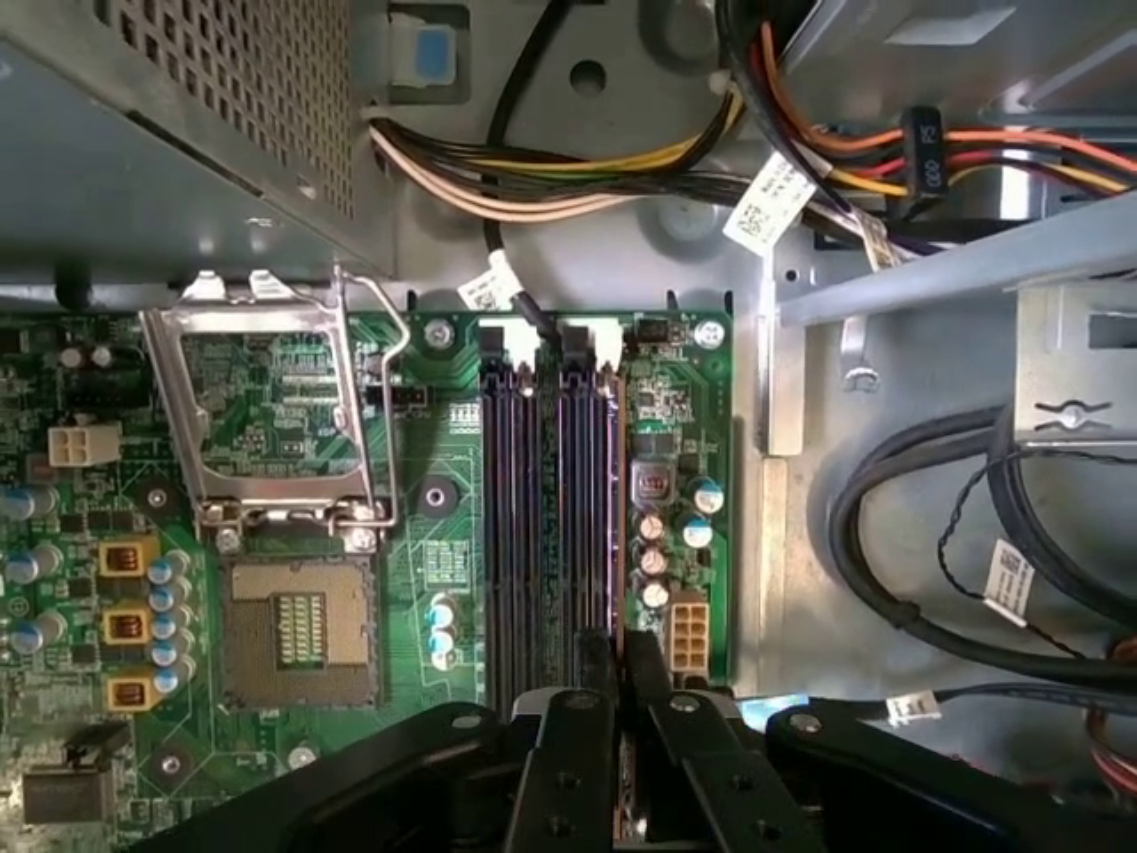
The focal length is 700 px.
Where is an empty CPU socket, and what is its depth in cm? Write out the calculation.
Pixel: (304, 629)
Opposite edges: (224, 635), (373, 631)
Span in the image = √((373 − 224)² + (635 − 631)²) = 149 px
Real span ≈ 4.0 cm
Depth = focal length × real span / span in the image = 700 × 4.0 / 149 = 18.8 cm
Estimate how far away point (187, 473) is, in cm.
17.4
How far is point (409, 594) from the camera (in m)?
0.191
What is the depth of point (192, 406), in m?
0.169
